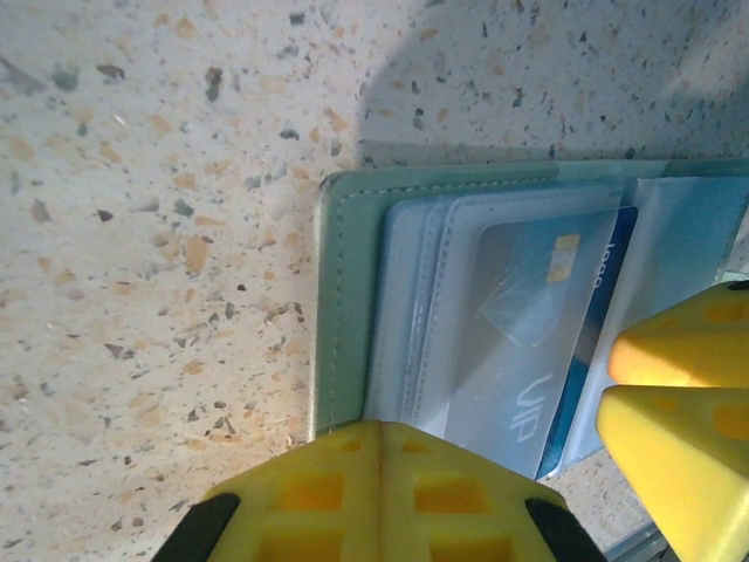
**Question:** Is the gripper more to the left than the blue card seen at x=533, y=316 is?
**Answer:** Yes

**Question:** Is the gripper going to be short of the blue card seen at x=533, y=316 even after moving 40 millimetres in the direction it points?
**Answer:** No

